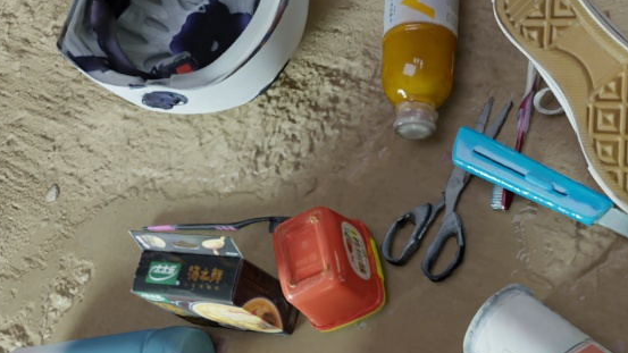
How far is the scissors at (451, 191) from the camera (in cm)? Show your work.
Opposite edges: (512, 104), (389, 264)
Real size across the line of sight ~ 17.5 cm
Size in pixels = sqrt((512 - 389)**2 + (264 - 104)**2) = 202 px
Focal length ~ 1040 px
Distance = focal length * real size / size in pixels = 1040 * 17.5 / 202 = 90.1 cm
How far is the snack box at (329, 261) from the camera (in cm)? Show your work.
Opposite edges: (309, 209), (348, 324)
Real size across the line of sight ~ 10.5 cm
Size in pixels = sqrt((348 - 309)**2 + (324 - 209)**2) = 121 px
Distance = focal length * real size / size in pixels = 1040 * 10.5 / 121 = 90.2 cm
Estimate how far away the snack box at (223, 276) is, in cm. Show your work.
Opposite edges: (131, 289), (297, 312)
Real size across the line of sight ~ 14.8 cm
Size in pixels = sqrt((297 - 131)**2 + (312 - 289)**2) = 168 px
Distance = focal length * real size / size in pixels = 1040 * 14.8 / 168 = 91.6 cm
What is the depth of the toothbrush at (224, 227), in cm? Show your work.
Opposite edges: (145, 226), (280, 224)
Real size across the line of sight ~ 13.2 cm
Size in pixels = sqrt((280 - 145)**2 + (226 - 224)**2) = 135 px
Distance = focal length * real size / size in pixels = 1040 * 13.2 / 135 = 101.7 cm
